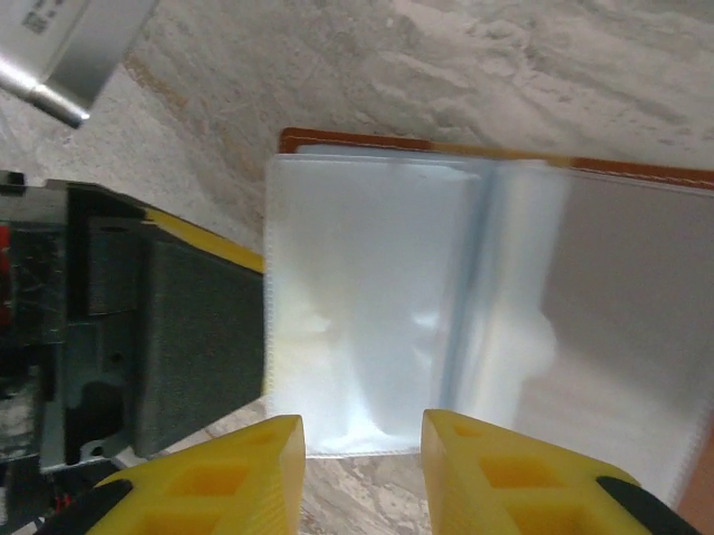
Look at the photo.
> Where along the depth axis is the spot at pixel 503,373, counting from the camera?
It's about 14 cm away.
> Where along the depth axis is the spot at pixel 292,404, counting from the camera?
It's about 14 cm away.
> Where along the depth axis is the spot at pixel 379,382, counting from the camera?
It's about 15 cm away.
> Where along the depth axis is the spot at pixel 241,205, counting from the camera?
It's about 19 cm away.
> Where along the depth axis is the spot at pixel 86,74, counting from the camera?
It's about 9 cm away.
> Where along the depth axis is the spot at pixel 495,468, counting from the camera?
It's about 7 cm away.
